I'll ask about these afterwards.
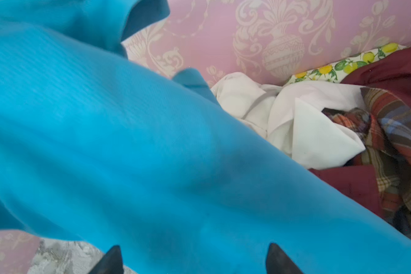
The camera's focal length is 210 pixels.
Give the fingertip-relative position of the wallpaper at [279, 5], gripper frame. Right: 14.8 centimeters, up: 11.5 centimeters, forward: 33.5 centimeters
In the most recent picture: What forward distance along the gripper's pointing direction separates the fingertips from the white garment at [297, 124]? 18.7 centimeters
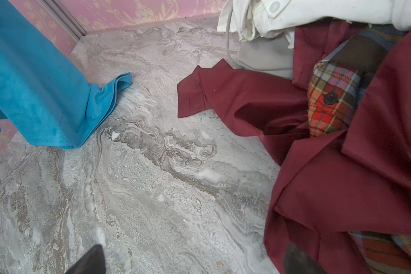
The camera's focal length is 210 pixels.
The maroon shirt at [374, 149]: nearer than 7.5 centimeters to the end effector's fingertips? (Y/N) N
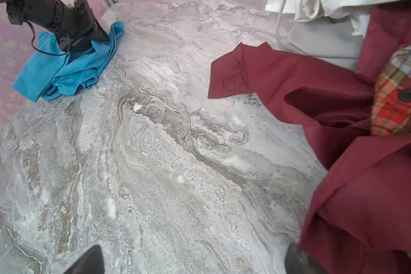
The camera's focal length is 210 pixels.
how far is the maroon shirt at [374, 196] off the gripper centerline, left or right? Right: 14.0 centimeters
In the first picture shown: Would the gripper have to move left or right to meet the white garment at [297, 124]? Right
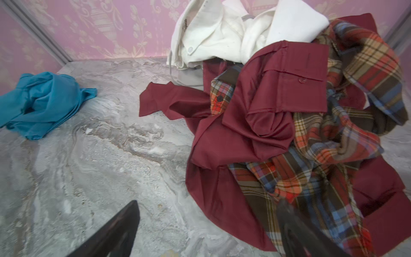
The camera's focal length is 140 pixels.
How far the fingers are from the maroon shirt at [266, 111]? 15.7 centimeters
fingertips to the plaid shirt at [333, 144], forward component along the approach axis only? 7.2 centimeters
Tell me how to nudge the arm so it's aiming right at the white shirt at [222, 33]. Right: 3.4 centimeters, up: 11.1 centimeters
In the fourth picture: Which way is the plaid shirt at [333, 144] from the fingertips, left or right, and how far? Right: 14.5 centimeters
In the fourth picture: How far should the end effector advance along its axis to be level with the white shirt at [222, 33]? 25.8 centimeters
